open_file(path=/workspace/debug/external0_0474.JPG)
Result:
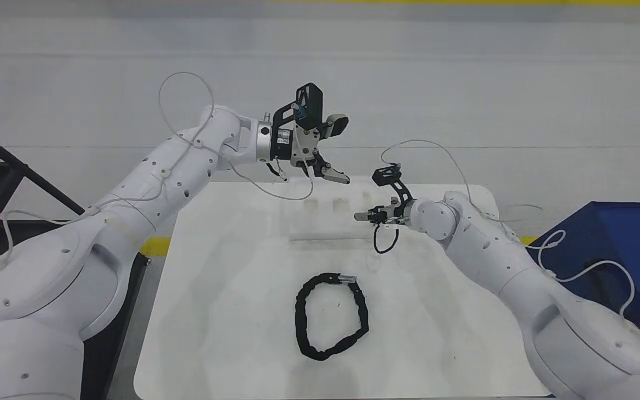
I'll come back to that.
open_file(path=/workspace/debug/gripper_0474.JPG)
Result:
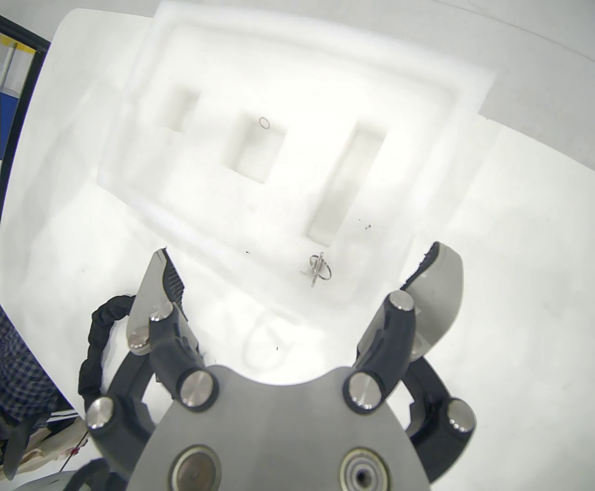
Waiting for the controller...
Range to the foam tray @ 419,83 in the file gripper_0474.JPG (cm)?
That's 13.8 centimeters.
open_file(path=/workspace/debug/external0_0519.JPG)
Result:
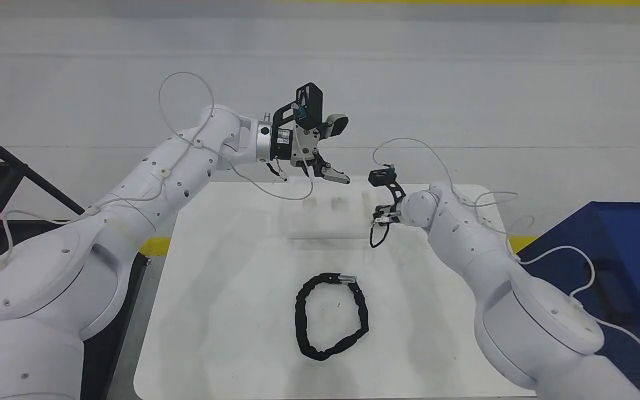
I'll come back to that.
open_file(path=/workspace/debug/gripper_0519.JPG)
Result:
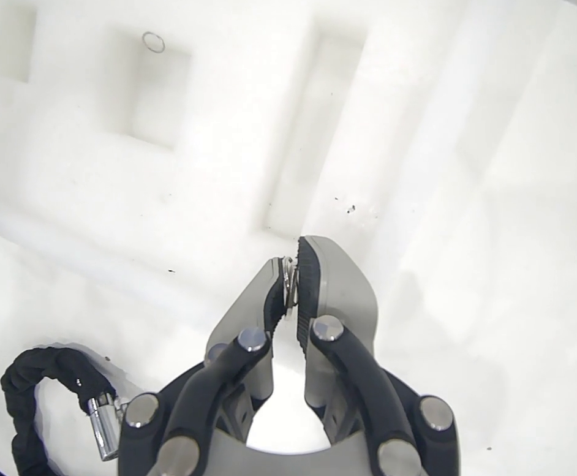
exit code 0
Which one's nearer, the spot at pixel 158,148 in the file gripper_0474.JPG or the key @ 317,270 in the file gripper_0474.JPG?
The nearer one is the key @ 317,270 in the file gripper_0474.JPG.
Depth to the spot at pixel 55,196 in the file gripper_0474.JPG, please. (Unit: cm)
About 32.0 centimeters.
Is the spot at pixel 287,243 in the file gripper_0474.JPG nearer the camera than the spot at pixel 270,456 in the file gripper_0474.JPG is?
No
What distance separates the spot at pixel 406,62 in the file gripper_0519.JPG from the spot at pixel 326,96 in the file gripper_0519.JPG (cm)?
About 3.2 centimeters apart.
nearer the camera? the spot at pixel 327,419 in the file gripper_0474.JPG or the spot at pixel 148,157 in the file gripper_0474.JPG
The spot at pixel 327,419 in the file gripper_0474.JPG.
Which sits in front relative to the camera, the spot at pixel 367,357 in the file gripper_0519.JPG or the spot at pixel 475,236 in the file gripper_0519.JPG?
The spot at pixel 367,357 in the file gripper_0519.JPG is in front.
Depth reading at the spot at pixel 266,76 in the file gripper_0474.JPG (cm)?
The camera is 17.1 centimeters from the spot at pixel 266,76 in the file gripper_0474.JPG.
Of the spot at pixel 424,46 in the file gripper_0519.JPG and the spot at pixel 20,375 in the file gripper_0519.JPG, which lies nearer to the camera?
The spot at pixel 424,46 in the file gripper_0519.JPG, it seems.
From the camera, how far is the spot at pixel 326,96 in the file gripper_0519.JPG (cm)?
12.2 centimeters from the camera.
